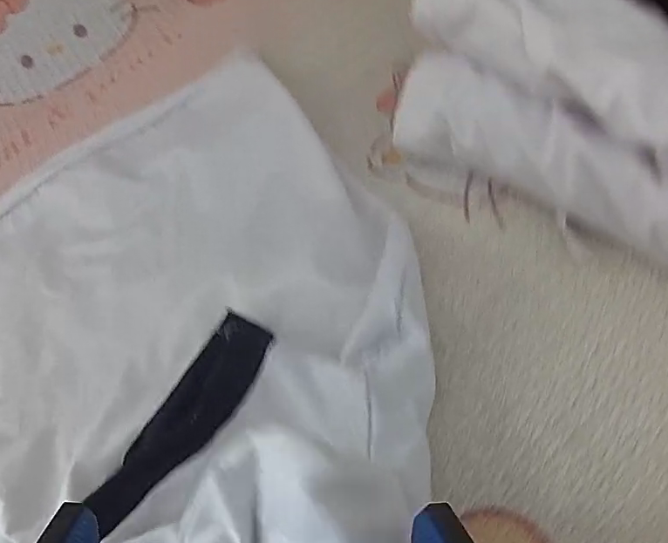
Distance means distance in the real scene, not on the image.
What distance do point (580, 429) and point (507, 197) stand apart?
0.111m

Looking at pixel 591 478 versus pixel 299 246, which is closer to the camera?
pixel 591 478

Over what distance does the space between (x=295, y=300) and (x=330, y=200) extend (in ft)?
0.179

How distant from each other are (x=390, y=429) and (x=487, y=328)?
5.5 cm

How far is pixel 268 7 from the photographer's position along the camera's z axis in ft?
1.355

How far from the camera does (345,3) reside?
38.3 cm

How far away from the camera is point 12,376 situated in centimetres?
24.3

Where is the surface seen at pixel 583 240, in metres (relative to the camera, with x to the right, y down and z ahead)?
(0.108, -0.017, 0.213)

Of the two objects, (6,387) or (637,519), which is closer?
(637,519)

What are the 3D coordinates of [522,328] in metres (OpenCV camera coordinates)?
(0.073, 0.020, 0.195)

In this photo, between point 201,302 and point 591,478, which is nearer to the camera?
point 591,478

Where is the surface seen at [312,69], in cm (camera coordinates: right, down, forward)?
(-1.1, -13.5, 33.8)

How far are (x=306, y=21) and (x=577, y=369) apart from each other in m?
0.321

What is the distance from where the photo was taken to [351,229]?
0.234 m

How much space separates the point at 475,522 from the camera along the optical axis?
0.159m

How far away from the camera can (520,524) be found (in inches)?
6.13

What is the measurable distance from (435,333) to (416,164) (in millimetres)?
97

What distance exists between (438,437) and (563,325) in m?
0.066

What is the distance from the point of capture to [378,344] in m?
0.199

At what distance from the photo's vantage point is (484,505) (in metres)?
0.162

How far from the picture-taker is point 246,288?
0.230m
